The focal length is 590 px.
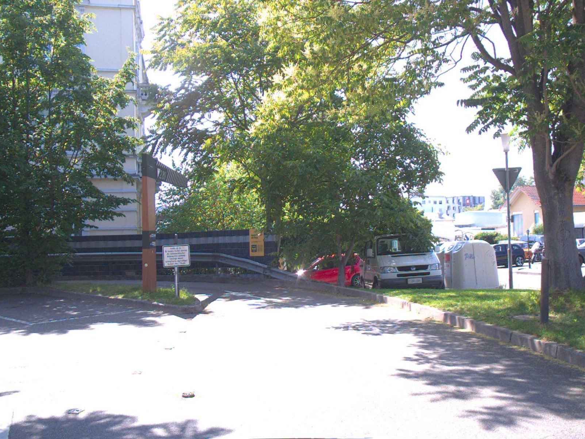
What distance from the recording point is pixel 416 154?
17947 millimetres

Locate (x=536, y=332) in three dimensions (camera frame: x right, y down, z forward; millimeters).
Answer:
(3111, 1371, 7522)

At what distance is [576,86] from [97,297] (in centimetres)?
1114

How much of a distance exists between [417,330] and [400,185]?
9.74 meters

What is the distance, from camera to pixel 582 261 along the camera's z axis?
31.6 feet

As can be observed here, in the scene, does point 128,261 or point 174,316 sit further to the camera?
point 128,261

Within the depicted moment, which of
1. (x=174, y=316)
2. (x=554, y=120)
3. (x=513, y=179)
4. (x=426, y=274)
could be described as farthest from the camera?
(x=513, y=179)

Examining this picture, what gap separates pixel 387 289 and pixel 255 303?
324cm

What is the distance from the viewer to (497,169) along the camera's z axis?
1766 cm

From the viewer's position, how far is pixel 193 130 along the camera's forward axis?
20.1 m

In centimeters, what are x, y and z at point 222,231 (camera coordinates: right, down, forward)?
(-293, 46, 2468)

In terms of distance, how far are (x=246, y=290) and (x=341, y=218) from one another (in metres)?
3.30

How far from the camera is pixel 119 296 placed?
557 inches

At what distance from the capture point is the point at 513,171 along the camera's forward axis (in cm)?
1744

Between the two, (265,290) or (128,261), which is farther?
(128,261)

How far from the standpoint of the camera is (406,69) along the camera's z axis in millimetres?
8925

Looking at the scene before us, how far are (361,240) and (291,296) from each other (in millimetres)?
4538

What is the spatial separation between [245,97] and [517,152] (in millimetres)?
9312

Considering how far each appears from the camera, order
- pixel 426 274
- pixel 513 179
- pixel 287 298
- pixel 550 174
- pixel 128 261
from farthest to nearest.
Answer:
pixel 128 261, pixel 513 179, pixel 426 274, pixel 287 298, pixel 550 174

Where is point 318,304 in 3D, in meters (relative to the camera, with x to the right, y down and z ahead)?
(0.57, 1.78, 13.02)

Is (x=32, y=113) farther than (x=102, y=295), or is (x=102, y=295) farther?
(x=32, y=113)

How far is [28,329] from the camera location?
424 inches

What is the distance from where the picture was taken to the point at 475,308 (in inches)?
387
